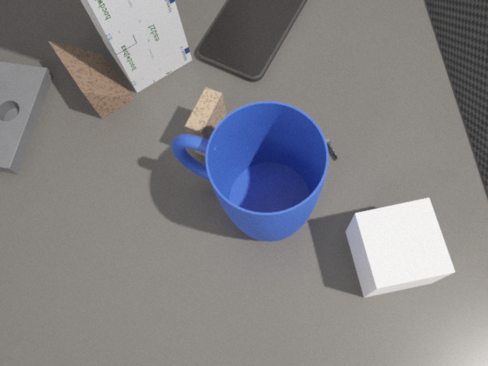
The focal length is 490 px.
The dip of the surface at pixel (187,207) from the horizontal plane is 0 deg.
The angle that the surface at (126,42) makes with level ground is 90 deg.
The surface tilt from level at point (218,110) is 90 deg.
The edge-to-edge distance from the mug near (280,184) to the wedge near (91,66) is 3.8 inches.
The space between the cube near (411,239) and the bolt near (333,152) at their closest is 2.4 inches.
